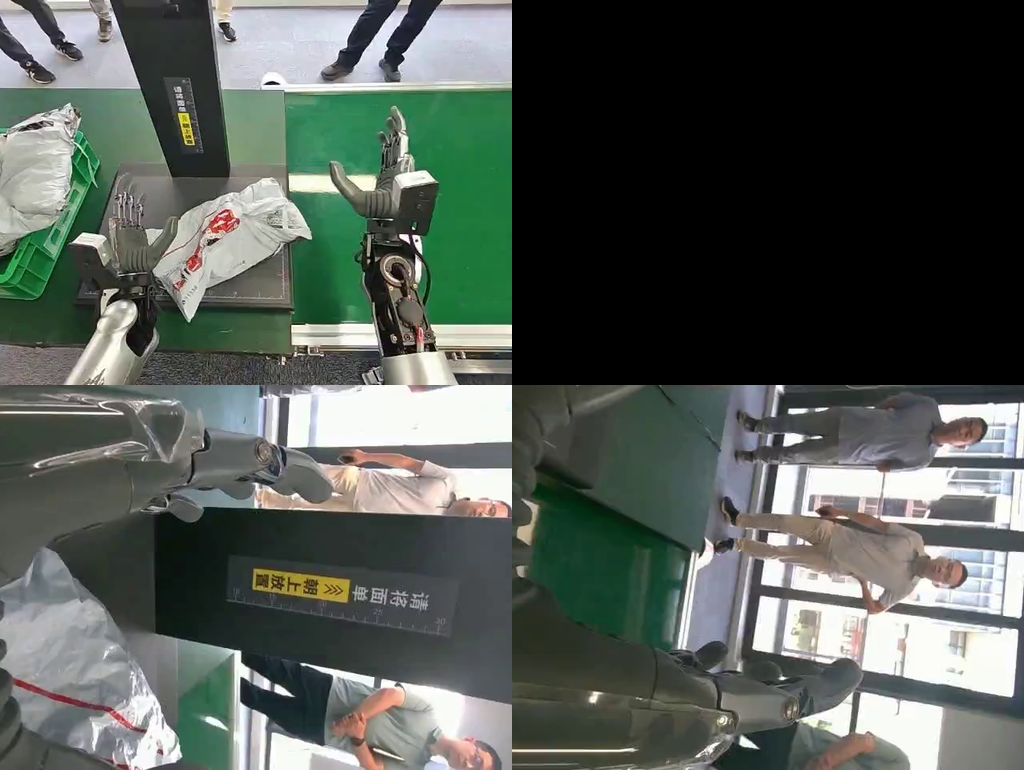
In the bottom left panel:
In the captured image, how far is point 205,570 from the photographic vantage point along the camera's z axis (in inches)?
13.72

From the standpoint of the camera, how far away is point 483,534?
276 mm

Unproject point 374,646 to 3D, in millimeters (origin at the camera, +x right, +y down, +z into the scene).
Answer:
(105, 62, 313)

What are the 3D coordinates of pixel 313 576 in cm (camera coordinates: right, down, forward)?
(5.2, -0.1, 31.9)

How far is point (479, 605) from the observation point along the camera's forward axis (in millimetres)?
284

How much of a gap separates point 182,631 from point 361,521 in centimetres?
21.3

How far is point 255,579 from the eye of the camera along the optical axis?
0.334 meters

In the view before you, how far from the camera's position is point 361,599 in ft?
1.018

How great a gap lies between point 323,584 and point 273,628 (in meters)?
0.064

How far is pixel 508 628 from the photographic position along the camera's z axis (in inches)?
11.03

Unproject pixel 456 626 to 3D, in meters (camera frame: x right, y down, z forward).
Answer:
(0.165, 0.041, 0.291)

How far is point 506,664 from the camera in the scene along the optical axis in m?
0.284

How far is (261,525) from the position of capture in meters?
0.325

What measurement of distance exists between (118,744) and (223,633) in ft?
0.587

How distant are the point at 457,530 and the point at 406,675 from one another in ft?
0.423

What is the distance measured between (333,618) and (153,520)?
7.95 inches

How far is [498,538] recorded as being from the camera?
0.897 feet

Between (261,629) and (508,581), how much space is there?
208 millimetres
